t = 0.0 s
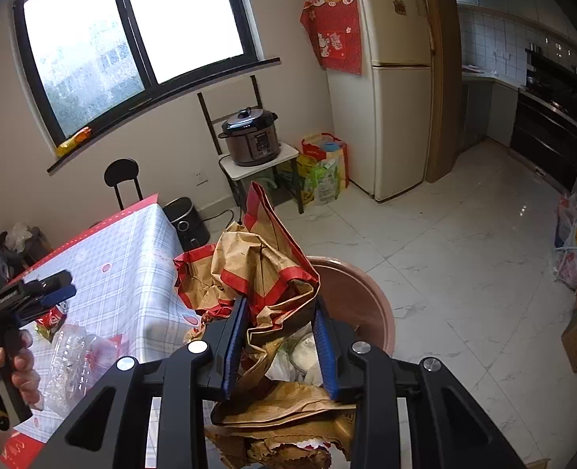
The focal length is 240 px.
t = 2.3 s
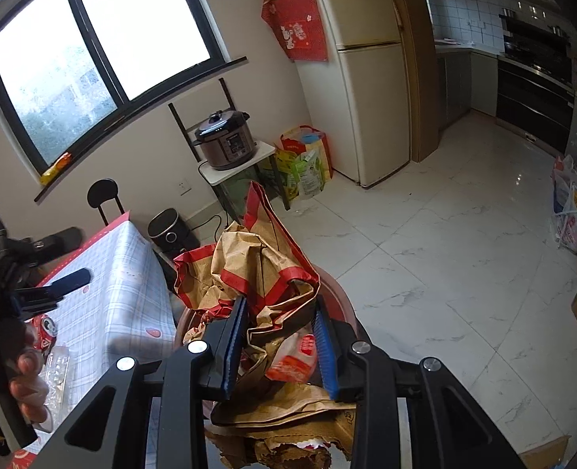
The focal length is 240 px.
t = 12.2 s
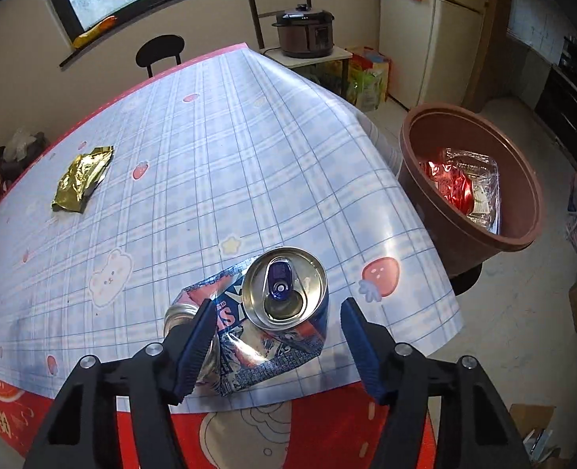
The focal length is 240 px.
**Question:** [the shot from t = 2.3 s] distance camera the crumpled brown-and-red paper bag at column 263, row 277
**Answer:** 4.5 inches

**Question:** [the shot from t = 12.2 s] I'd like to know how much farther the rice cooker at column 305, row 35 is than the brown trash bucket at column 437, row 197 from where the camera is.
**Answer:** 23.8 inches

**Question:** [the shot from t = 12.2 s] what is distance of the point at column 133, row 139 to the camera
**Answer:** 11.8 inches

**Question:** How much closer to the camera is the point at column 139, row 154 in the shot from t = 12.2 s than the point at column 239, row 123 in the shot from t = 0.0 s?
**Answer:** 31.2 inches

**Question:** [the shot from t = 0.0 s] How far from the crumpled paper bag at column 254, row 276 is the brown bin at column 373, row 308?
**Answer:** 11.2 inches

